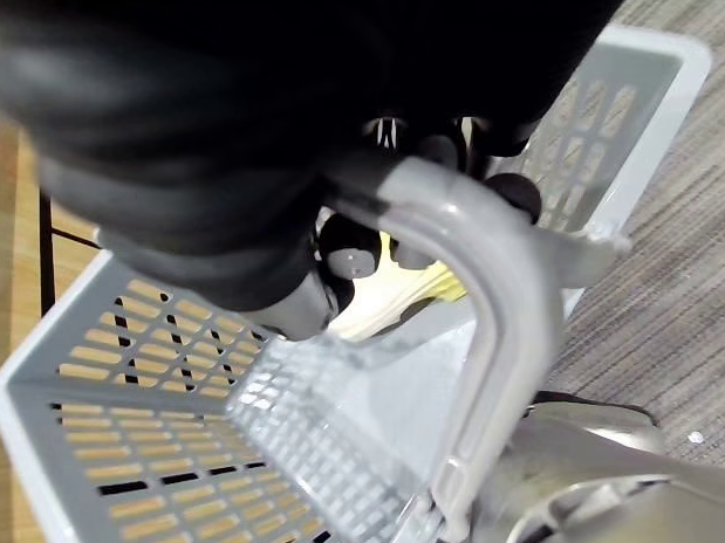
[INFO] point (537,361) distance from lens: 6.8 cm
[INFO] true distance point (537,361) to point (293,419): 32.2 cm
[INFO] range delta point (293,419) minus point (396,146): 25.5 cm
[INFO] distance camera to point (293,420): 34.3 cm
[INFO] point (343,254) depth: 10.0 cm
